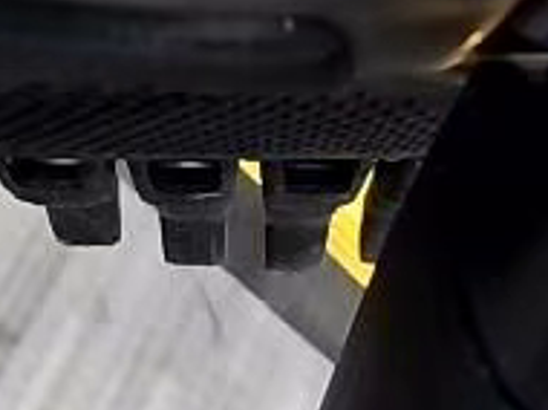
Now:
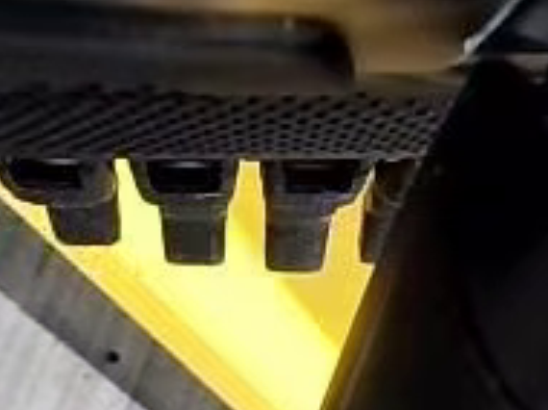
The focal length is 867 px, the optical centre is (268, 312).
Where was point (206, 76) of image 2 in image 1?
on the gripper
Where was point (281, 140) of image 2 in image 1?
on the gripper
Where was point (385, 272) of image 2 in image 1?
on the gripper
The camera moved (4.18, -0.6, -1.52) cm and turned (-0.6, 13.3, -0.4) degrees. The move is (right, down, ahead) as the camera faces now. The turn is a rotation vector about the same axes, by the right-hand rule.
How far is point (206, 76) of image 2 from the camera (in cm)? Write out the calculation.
Same point in image 1: it moves with the camera, so can't triangulate
Depth ~ 6.2 cm
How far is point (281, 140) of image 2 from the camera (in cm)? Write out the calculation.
Same point in image 1: it moves with the camera, so can't triangulate
Depth ~ 9.0 cm
